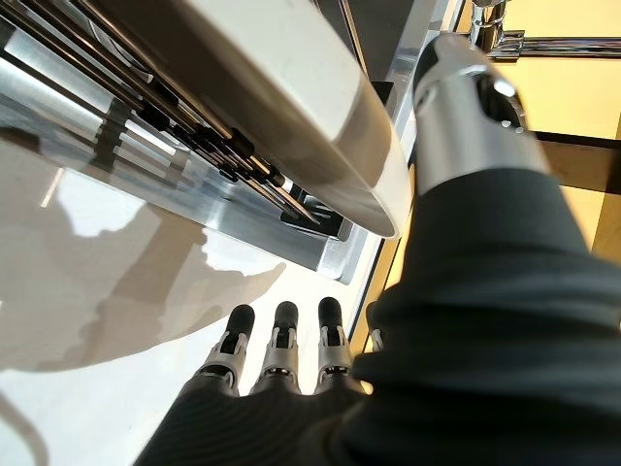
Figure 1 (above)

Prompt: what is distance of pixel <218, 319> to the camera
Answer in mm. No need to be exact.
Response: 194

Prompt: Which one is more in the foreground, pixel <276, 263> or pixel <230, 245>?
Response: pixel <230, 245>

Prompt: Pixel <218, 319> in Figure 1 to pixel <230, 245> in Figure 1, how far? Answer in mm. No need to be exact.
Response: 50

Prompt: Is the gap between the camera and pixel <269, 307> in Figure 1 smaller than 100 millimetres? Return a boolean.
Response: false

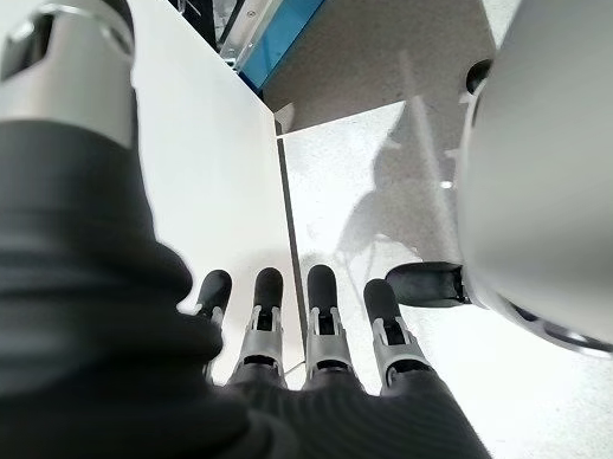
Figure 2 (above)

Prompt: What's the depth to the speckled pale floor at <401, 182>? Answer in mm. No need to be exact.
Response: 596

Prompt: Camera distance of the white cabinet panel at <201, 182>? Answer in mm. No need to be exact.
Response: 375

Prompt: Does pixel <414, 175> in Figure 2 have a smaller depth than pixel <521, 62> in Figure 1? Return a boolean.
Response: false

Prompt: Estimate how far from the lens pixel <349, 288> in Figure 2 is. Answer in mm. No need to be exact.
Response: 588

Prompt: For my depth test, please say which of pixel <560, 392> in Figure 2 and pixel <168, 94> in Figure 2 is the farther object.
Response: pixel <560, 392> in Figure 2

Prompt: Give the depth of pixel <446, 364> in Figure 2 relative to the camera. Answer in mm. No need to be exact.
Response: 548

